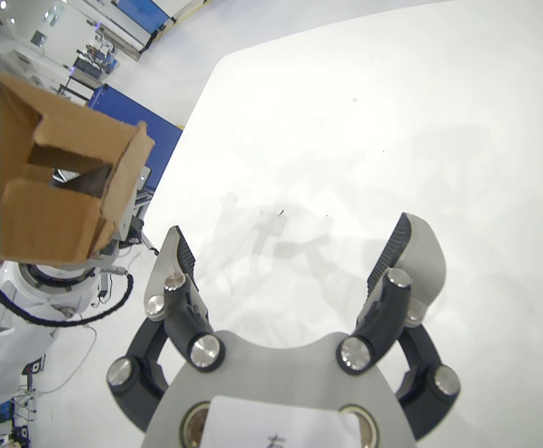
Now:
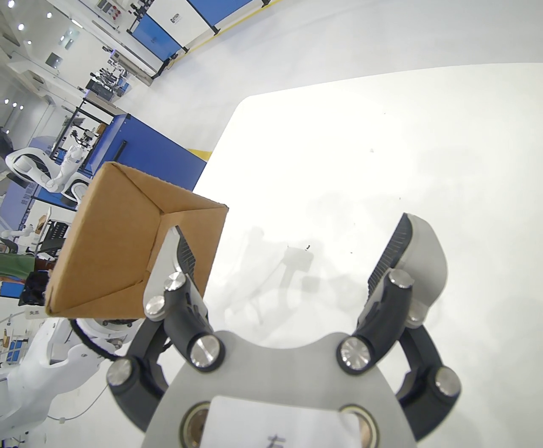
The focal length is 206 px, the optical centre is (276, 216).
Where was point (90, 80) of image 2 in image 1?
[77, 58]
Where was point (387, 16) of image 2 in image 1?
out of view
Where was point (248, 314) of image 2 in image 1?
[220, 285]
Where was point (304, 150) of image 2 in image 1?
[283, 105]
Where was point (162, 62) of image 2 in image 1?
[150, 34]
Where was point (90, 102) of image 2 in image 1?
[76, 79]
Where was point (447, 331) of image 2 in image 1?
hidden
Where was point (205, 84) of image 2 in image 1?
[195, 56]
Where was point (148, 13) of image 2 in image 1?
out of view
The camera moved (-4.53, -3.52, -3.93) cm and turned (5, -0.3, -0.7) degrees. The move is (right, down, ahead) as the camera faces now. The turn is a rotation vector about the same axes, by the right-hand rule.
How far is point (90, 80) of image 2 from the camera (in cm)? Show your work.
In image 1: (77, 58)
Lens distortion: too large to triangulate
Estimated depth: about 425.5 cm
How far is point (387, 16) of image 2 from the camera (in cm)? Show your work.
In image 1: out of view, so can't triangulate
Estimated depth: about 137.1 cm
